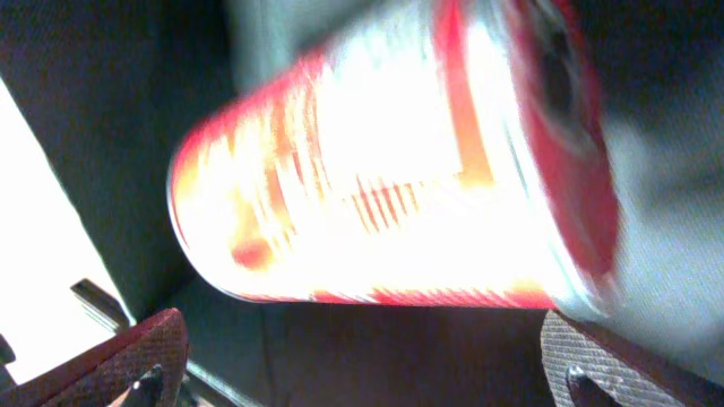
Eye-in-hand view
> Nearer to camera: the spot at [706, 162], or the spot at [386, 155]?
the spot at [386, 155]
> Nearer to camera: the spot at [329, 152], or the spot at [344, 313]?
the spot at [329, 152]
> Nearer to camera: the spot at [162, 239], or the spot at [568, 202]?
the spot at [568, 202]
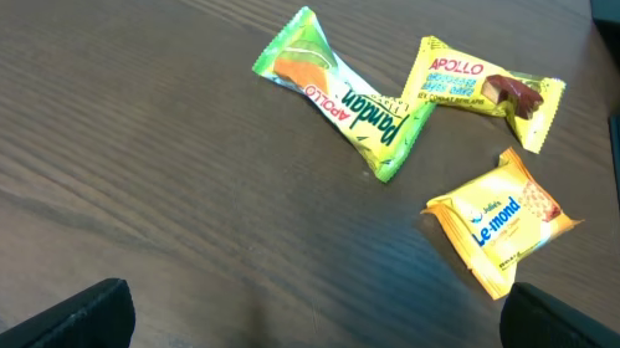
> Nearer to camera: the spot at [562, 329], or the spot at [40, 188]?
the spot at [562, 329]
> Nearer to camera: the spot at [230, 199], or the spot at [67, 64]?
the spot at [230, 199]
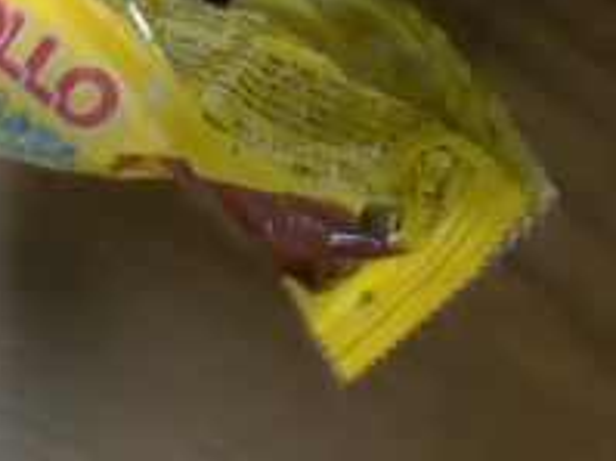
> Nearer to camera: the spot at [444, 280], or the spot at [407, 447]?
the spot at [444, 280]
> Nearer to camera: the spot at [168, 363], or the spot at [239, 199]?
the spot at [239, 199]
